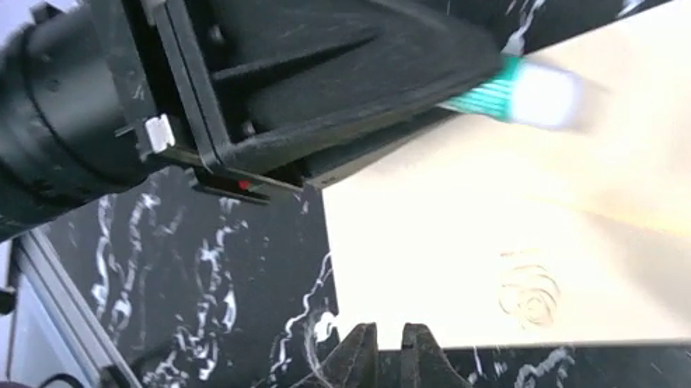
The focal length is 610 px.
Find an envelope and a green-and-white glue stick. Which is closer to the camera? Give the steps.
Envelope: pixel (666, 224), depth ≈ 20.4 cm
Green-and-white glue stick: pixel (529, 97), depth ≈ 17.3 cm
Depths: 17.3 < 20.4
Answer: green-and-white glue stick
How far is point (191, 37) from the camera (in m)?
0.166
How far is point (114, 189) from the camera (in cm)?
20.9
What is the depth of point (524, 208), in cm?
23.8
